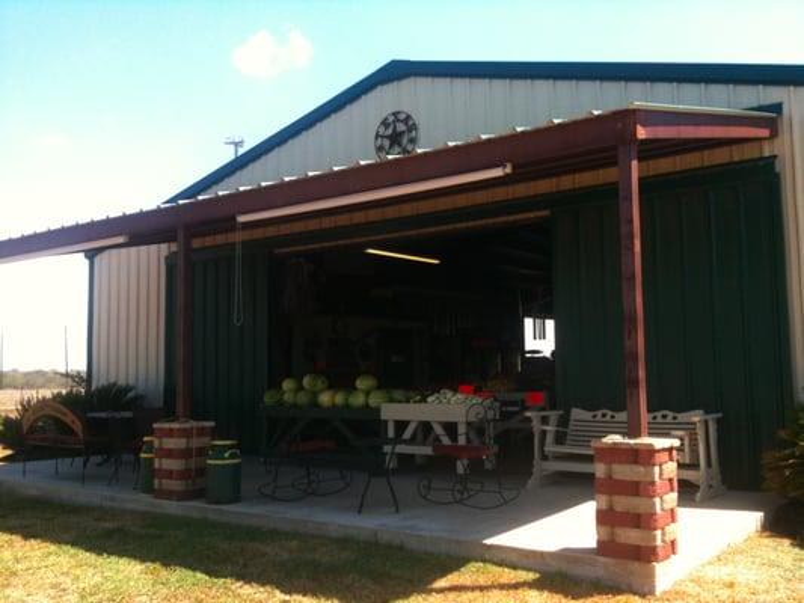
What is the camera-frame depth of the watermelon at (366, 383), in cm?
970.3
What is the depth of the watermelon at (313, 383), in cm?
1006.2
